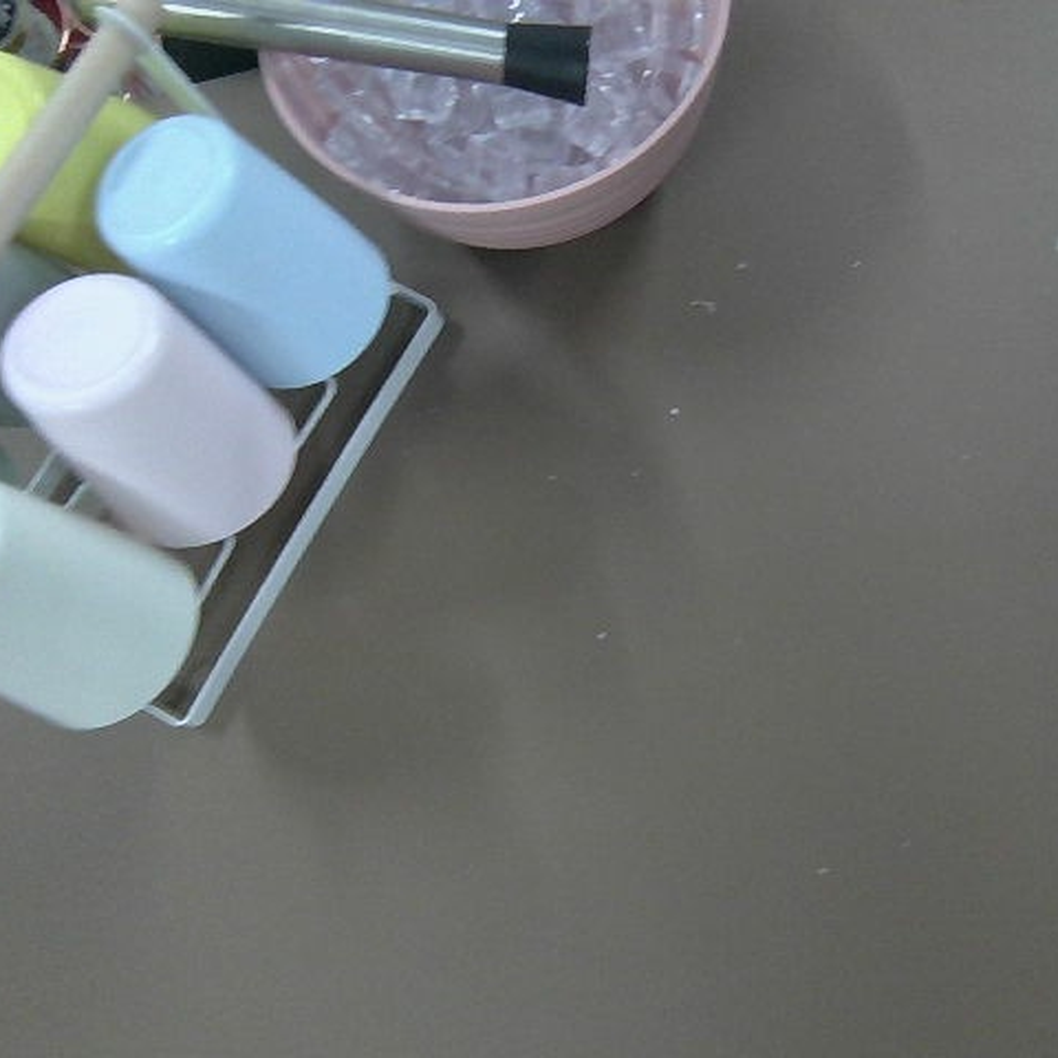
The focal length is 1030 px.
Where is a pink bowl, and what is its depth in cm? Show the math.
Pixel: (503, 111)
Endpoints: (283, 124), (697, 124)
Apparent size = 697 - 283 = 414 px
Actual size: about 18.0 cm
Distance from the camera = focal length * actual size / apparent size = 1030 * 18.0 / 414 = 44.8 cm
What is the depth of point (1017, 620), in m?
0.436
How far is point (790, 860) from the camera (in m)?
0.424
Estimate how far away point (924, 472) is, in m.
0.455
